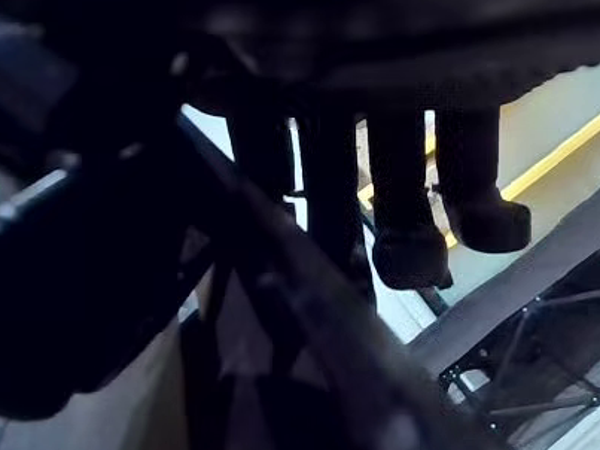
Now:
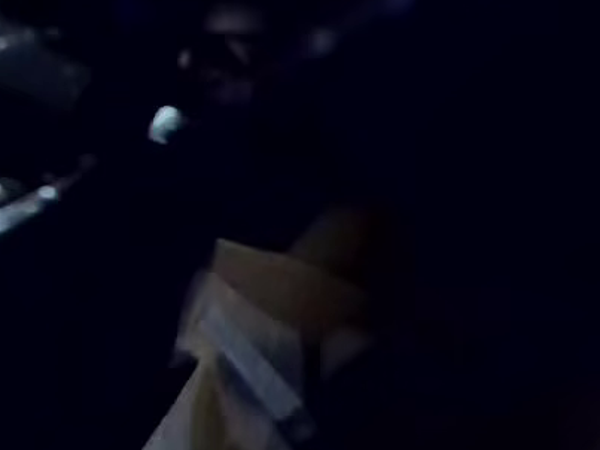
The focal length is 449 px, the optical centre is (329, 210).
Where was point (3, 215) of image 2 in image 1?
moved
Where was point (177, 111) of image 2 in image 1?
moved
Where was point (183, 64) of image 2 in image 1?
on the gripper
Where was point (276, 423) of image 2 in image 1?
moved
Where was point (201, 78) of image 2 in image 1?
on the gripper
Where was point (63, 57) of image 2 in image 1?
on the gripper
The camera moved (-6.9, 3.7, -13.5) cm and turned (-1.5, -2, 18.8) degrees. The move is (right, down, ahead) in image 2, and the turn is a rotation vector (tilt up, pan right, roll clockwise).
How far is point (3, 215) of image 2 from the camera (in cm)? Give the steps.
Match in image 1: it moved, so can't triangulate
Estimated depth ≈ 4.5 cm
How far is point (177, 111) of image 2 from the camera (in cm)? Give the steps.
Match in image 1: it moved, so can't triangulate
Estimated depth ≈ 6.2 cm
